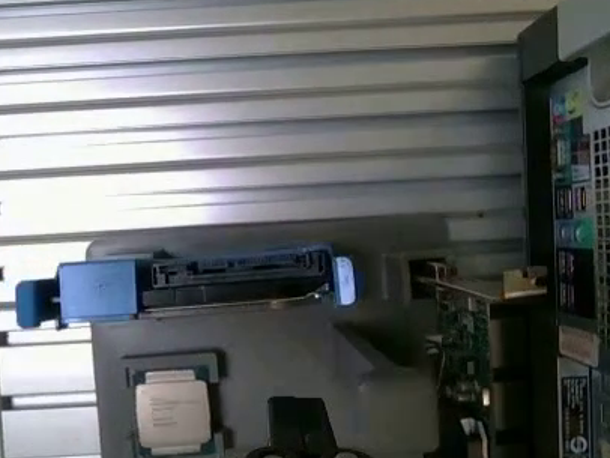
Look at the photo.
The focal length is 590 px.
Query: which is nearer, the grey holder at (295, 349) or the blue bracket at (176, 289)
Result: The blue bracket.
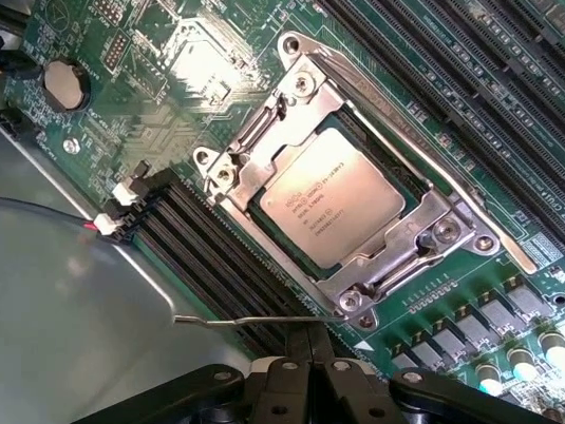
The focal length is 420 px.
Query: which is nearer, the processor socket at (359, 194) or pixel (199, 226)
Result: The processor socket at (359, 194).
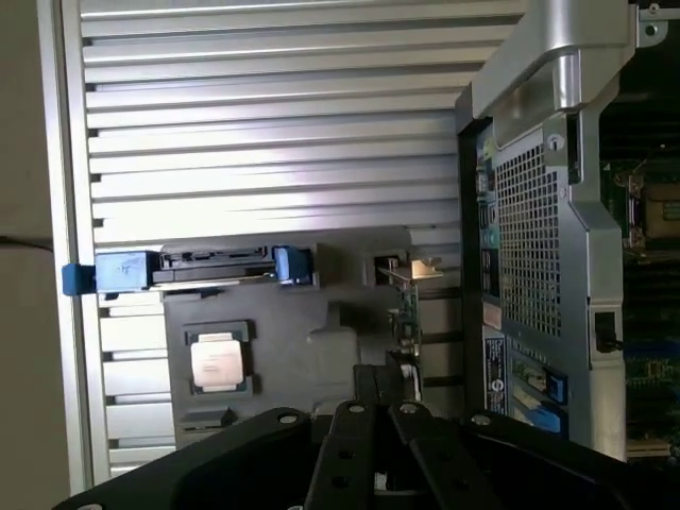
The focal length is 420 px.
Query: which is nearer, pixel (611, 24) or the cpu at (218, 361)
Result: Pixel (611, 24).
